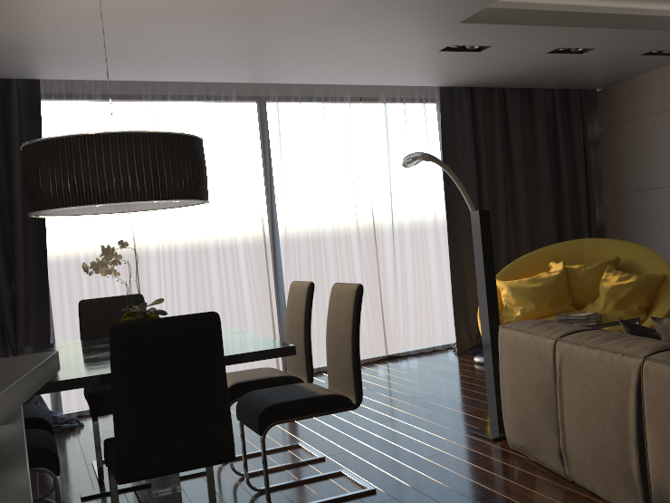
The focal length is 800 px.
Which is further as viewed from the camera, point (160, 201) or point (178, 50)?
point (178, 50)

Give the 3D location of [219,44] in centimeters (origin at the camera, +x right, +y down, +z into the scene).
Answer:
(-74, -133, 525)

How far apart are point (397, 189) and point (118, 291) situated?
8.96 feet

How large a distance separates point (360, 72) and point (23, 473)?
16.9 feet

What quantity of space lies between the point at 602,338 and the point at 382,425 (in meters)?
2.08

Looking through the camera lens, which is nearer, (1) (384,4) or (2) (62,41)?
(1) (384,4)

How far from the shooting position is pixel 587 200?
825 centimetres

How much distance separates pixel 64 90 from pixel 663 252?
17.8 feet

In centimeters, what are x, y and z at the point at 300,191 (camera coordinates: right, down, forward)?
(-30, -53, 719)

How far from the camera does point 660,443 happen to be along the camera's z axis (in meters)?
2.63

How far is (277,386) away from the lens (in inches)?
167

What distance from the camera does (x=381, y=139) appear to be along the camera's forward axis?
24.8 feet

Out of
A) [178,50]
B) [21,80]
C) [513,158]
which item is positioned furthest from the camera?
[513,158]

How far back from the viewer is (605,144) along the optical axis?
8187 mm

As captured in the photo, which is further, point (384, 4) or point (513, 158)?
point (513, 158)

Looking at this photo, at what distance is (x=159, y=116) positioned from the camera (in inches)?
262

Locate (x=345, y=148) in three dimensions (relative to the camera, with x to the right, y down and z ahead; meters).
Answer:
(0.10, -0.95, 7.38)

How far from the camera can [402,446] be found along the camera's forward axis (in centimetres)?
442

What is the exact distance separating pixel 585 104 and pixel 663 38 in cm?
220

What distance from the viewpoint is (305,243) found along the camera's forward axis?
283 inches

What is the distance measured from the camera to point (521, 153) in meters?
7.79

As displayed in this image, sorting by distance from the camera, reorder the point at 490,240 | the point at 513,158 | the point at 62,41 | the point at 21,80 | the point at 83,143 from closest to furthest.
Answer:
1. the point at 83,143
2. the point at 490,240
3. the point at 62,41
4. the point at 21,80
5. the point at 513,158

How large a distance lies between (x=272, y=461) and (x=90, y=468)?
1109 millimetres
